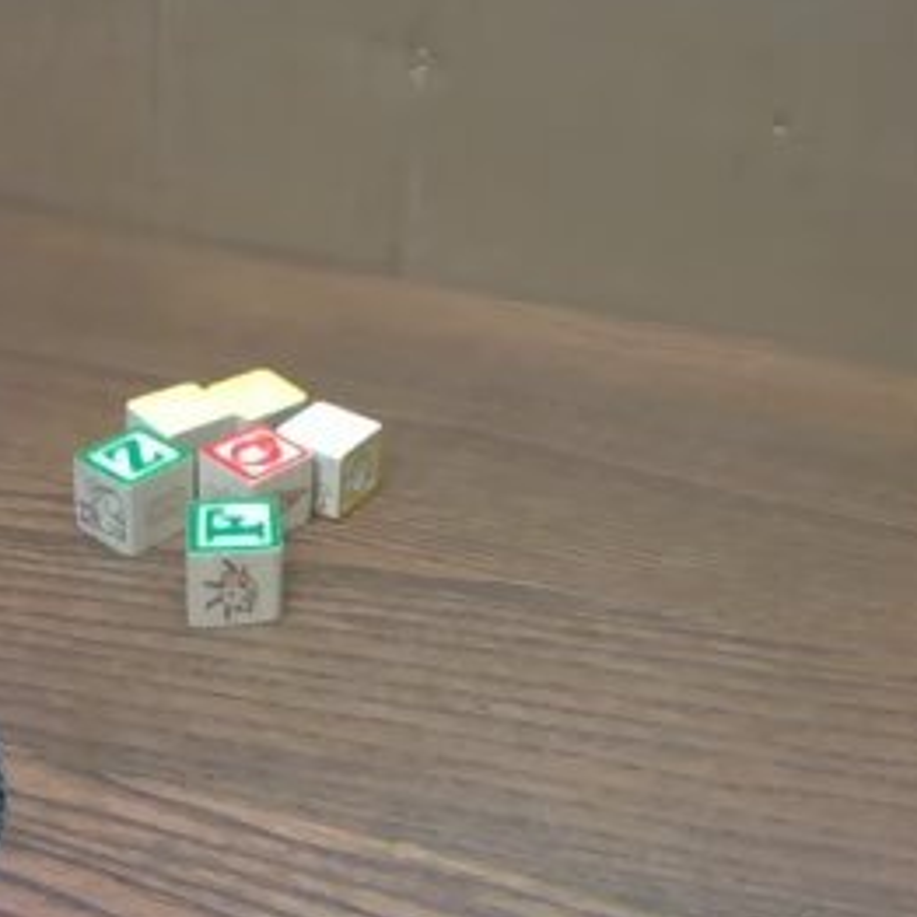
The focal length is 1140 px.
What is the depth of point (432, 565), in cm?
41.7
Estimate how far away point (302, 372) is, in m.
0.536
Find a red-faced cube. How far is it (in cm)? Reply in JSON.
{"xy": [257, 463], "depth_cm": 40.8}
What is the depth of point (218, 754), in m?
0.327
